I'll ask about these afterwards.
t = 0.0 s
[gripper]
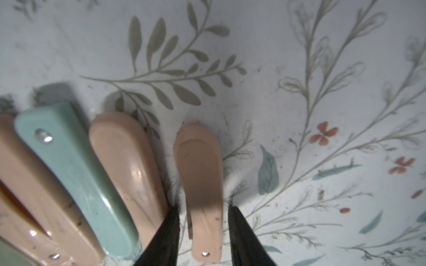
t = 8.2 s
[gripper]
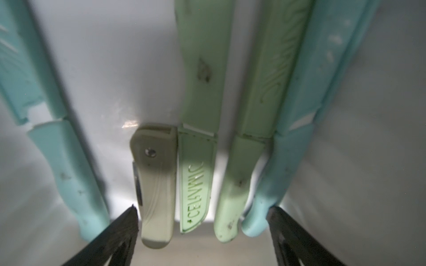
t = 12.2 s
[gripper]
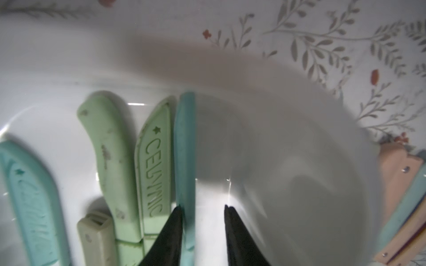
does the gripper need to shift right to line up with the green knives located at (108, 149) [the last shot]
no

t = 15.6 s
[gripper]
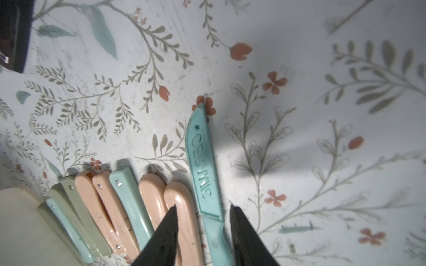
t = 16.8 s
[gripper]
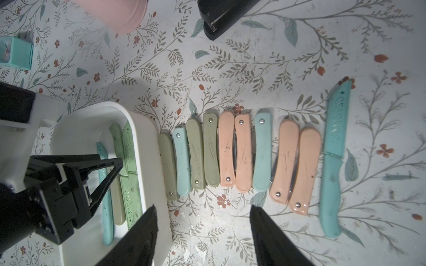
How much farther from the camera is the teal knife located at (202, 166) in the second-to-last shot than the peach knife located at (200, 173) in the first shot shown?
4.0 cm

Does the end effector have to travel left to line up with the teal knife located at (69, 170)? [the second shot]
yes

